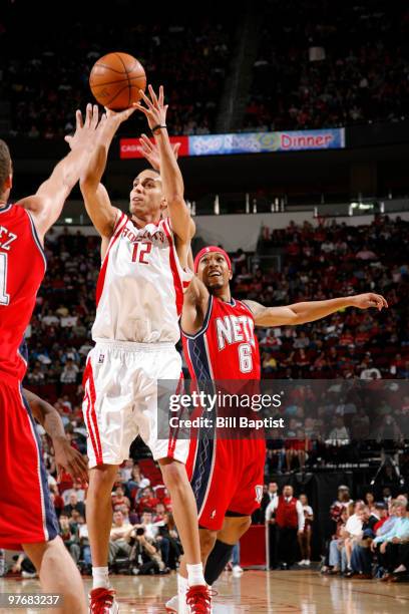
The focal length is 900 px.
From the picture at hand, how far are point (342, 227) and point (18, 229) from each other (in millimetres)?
24916

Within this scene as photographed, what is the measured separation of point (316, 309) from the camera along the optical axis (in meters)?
7.63

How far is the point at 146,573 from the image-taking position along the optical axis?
14.8m

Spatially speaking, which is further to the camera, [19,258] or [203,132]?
[203,132]

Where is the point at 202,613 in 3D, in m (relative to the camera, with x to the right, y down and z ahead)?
(-0.01, 1.84, 5.42)

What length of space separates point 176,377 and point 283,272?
2181cm

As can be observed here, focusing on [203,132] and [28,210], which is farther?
[203,132]

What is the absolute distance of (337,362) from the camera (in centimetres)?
2234

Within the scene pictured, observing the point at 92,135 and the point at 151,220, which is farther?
the point at 151,220

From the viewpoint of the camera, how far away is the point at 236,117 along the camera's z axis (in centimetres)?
3114

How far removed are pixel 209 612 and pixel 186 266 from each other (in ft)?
7.67

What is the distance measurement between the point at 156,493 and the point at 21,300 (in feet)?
41.7

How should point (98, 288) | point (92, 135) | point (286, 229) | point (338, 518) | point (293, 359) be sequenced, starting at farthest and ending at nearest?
point (286, 229) → point (293, 359) → point (338, 518) → point (98, 288) → point (92, 135)

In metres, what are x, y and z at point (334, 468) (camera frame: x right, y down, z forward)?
(2.38, 2.95, 16.53)

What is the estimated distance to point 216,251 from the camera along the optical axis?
7.16 meters

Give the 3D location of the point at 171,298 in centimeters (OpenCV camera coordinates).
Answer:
(-22, -6, 611)

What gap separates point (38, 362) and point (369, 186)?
14366 millimetres

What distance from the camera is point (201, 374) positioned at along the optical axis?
268 inches

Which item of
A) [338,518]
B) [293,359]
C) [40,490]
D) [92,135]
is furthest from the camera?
[293,359]

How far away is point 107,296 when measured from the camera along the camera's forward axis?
238 inches

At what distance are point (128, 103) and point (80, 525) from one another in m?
9.96

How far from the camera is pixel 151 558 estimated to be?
48.6ft

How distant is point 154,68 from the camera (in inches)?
1296
